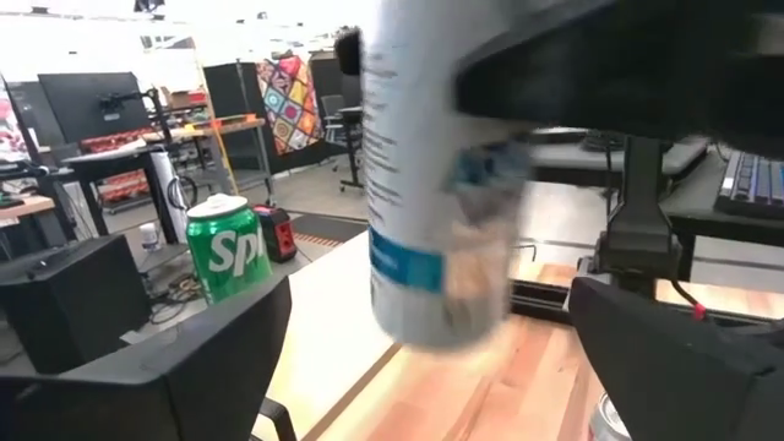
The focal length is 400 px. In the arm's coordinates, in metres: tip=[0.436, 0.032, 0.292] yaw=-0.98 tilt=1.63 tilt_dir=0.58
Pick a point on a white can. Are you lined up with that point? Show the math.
White can: pixel (445, 163)
Spot straight below the gripper: below the image
Error right in the image: about 0.006 m
Error up in the image: about 0.011 m
Image right, in the arm's axes = (cos(yaw), sin(yaw)) = (cos(-0.98), sin(-0.98)) = (0.557, -0.830)
Image up, in the arm's axes = (-sin(yaw), cos(yaw)) = (0.830, 0.557)
Move = error right * image right + error up * image up = 0.006 * (0.557, -0.830) + 0.011 * (0.830, 0.557) = (0.012, 0.001) m
New position = tip + move = (0.436, 0.032) + (0.012, 0.001) = (0.448, 0.033) m
Length of the move = sqrt(0.012^2 + 0.001^2) = 0.012 m
Lined up (within 0.02 m)? 0.012 < 0.02, so yes
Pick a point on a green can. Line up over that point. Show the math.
Green can: pixel (229, 256)
Spot straight below the gripper: below the image
Error right in the image: about -0.162 m
Error up in the image: about 0.225 m
Image right, in the arm's axes = (cos(yaw), sin(yaw)) = (cos(-0.98), sin(-0.98)) = (0.557, -0.830)
Image up, in the arm's axes = (-sin(yaw), cos(yaw)) = (0.830, 0.557)
Move = error right * image right + error up * image up = -0.162 * (0.557, -0.830) + 0.225 * (0.830, 0.557) = (0.097, 0.260) m
New position = tip + move = (0.436, 0.032) + (0.097, 0.260) = (0.533, 0.292) m
Length of the move = sqrt(0.097^2 + 0.260^2) = 0.278 m
Lined up to begin with (within 0.02 m)? 0.278 >= 0.02, so no
